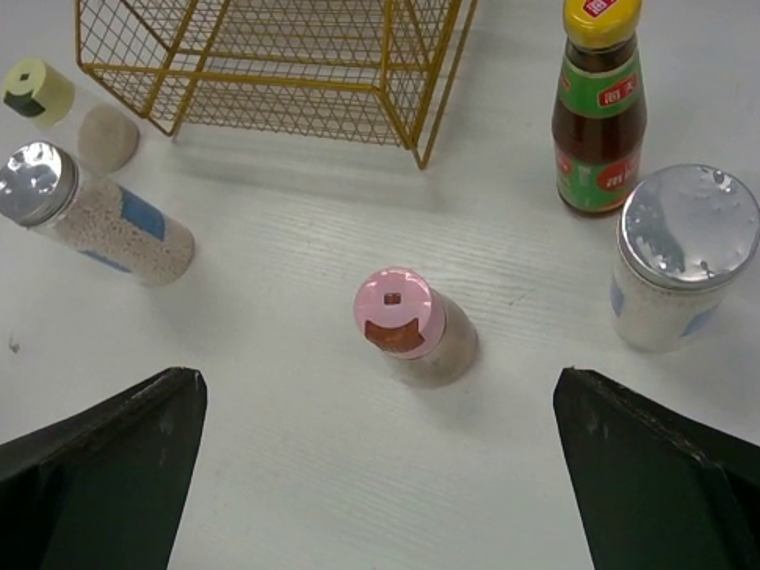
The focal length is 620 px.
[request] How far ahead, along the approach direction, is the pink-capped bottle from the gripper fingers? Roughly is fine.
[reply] Something like 13 centimetres.
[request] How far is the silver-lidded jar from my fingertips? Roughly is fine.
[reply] I estimate 18 centimetres.
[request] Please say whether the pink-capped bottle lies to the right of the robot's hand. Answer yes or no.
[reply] Yes
